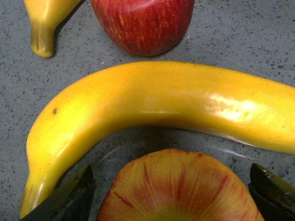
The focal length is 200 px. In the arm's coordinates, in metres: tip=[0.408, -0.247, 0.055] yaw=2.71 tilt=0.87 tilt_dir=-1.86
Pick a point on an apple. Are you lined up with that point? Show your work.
Apple: at (180, 203)
Where the gripper would land if lowered vertically: (167, 167)
Gap right in the picture ≈ 0.006 m
Gap up in the picture ≈ -0.016 m
Picture right, in the arm's axes = (cos(yaw), sin(yaw)) = (cos(2.71), sin(2.71)) = (-0.908, 0.418)
Picture up, in the arm's axes = (-sin(yaw), cos(yaw)) = (-0.418, -0.908)
Move = gap right · picture right + gap up · picture up = 0.006 · (-0.908, 0.418) + (-0.016) · (-0.418, -0.908) = (0.001, 0.017) m
Target = tip + move = (0.408, -0.247) + (0.001, 0.017) = (0.409, -0.230) m
Distance to move = √(0.001² + 0.017²) = 0.017 m
Lined up (within 0.02 m)? 0.017 < 0.02, so yes
